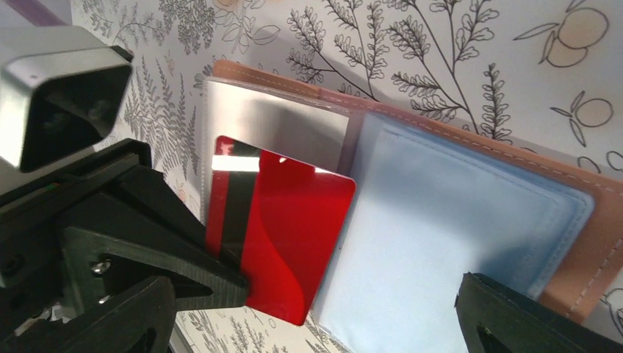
Distance from the jaw tips to the sleeved red card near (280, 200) along the approach axis? Answer in a sentence.
Answer:
For the fingertips to be even with the sleeved red card, the arm must advance 3.4cm.
the move, not forward, that aims the claw at the sleeved red card? Answer in a sentence.
Answer:
To line the gripper up with the sleeved red card, it should move 1.5cm to the left and 1.2cm up.
